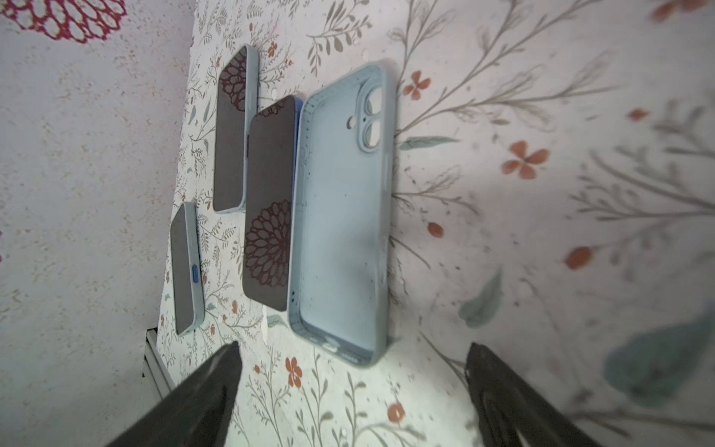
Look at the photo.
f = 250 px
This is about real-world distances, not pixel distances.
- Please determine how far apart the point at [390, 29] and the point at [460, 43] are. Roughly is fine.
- 2 in
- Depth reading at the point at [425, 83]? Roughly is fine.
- 5 in
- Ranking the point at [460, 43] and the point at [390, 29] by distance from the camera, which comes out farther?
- the point at [390, 29]
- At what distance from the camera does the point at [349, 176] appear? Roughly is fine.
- 6 in
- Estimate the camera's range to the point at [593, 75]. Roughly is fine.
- 3 in
